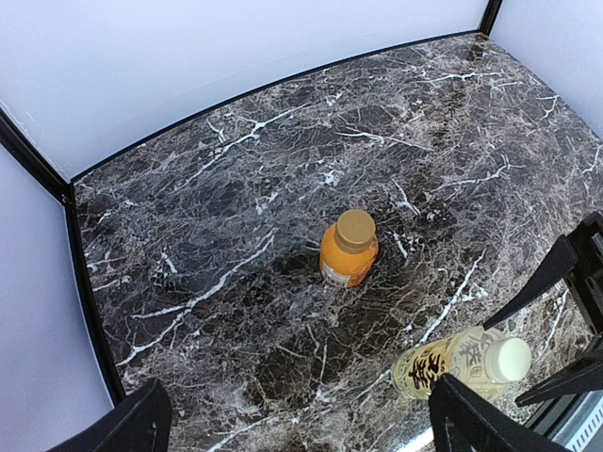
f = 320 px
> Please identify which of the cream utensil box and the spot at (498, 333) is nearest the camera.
I can't spot any cream utensil box.
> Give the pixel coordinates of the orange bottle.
(348, 250)
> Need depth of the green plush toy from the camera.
There isn't a green plush toy in this view.
